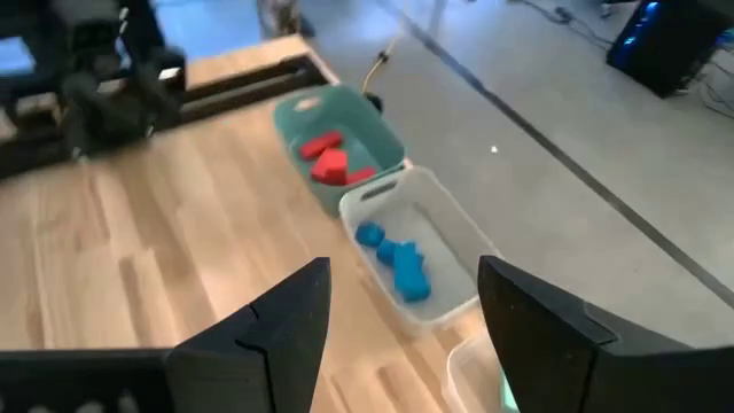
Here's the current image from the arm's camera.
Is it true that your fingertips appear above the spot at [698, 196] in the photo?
No.

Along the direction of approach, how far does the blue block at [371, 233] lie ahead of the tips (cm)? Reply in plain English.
Estimated 38.0 centimetres.

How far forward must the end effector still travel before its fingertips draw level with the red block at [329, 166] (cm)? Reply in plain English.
Estimated 41.1 centimetres.

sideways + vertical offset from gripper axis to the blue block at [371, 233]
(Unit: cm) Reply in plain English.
It's 1.6 centimetres left and 16.1 centimetres down.

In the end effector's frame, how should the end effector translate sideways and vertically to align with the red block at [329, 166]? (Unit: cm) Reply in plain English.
Shift 7.4 centimetres left and 7.4 centimetres down.

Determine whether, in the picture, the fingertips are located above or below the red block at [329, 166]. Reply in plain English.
The fingertips appear below the red block at [329, 166] in the picture.

